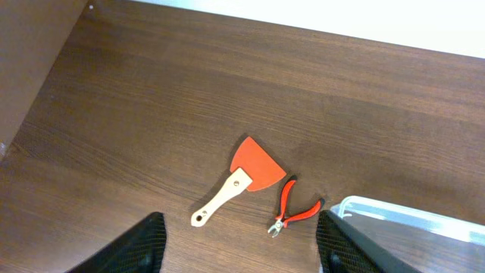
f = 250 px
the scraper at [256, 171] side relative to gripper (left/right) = right
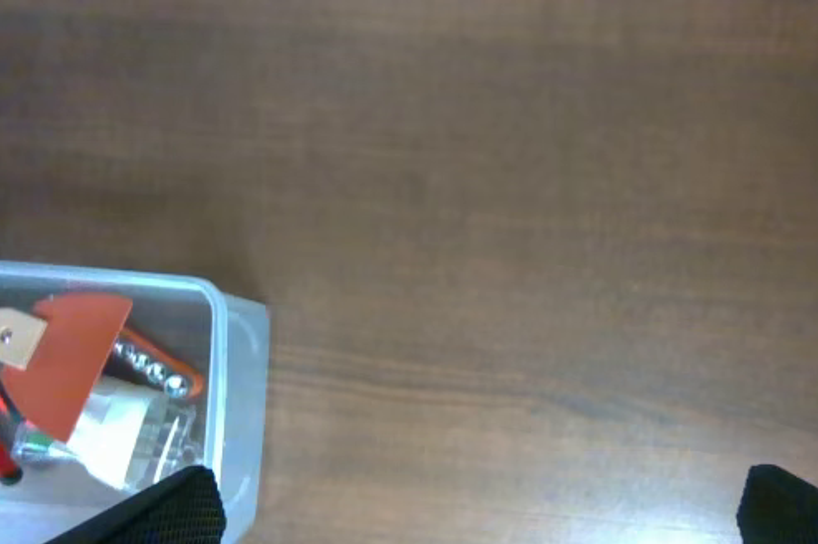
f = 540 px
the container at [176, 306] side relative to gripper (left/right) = left
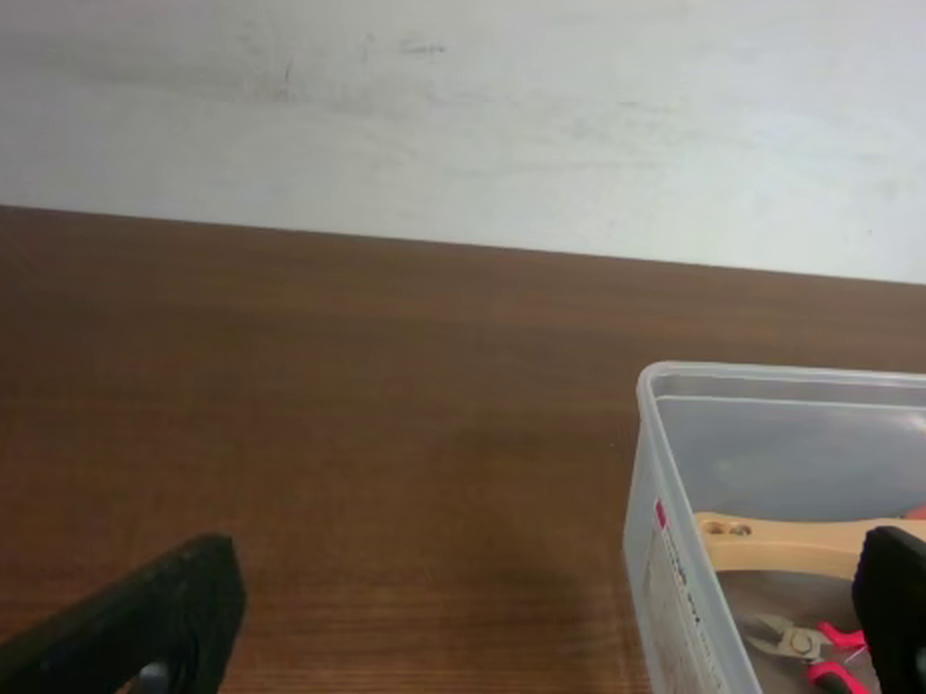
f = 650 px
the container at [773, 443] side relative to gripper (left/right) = right
